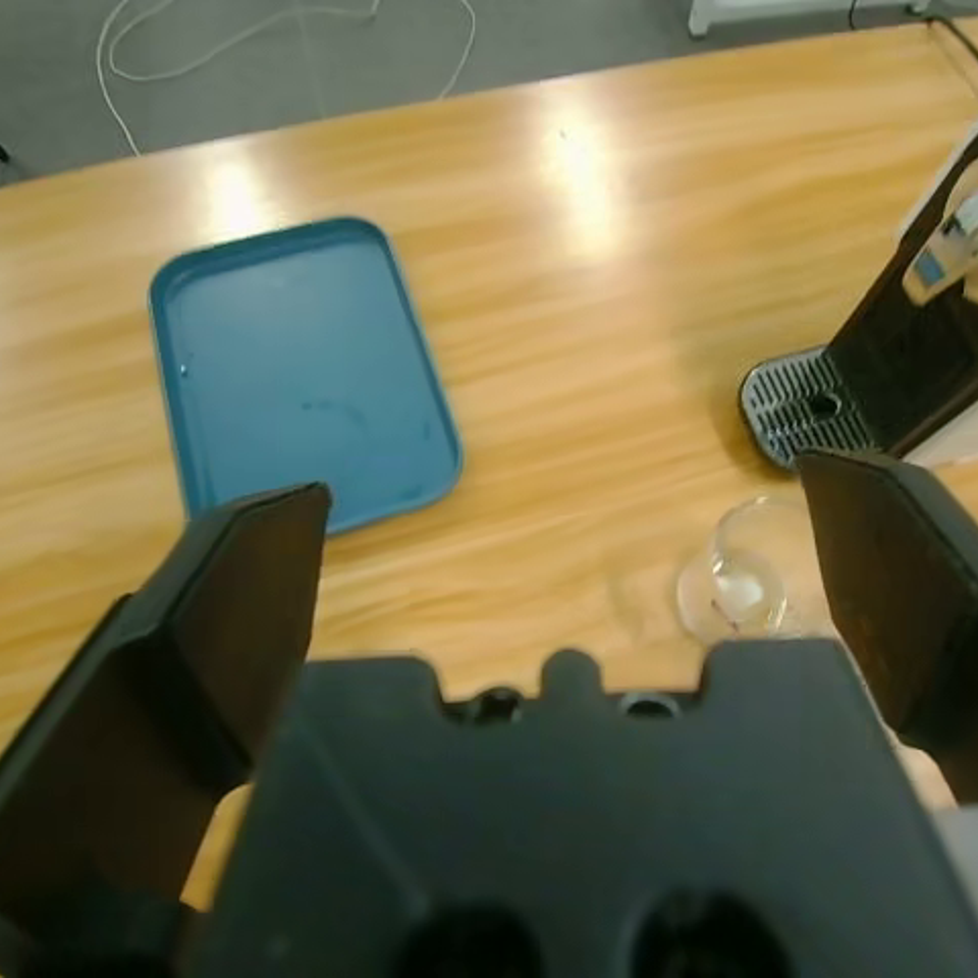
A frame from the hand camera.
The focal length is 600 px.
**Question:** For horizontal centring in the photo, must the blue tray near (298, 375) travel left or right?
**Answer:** Right

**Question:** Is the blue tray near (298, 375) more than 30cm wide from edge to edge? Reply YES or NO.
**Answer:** NO

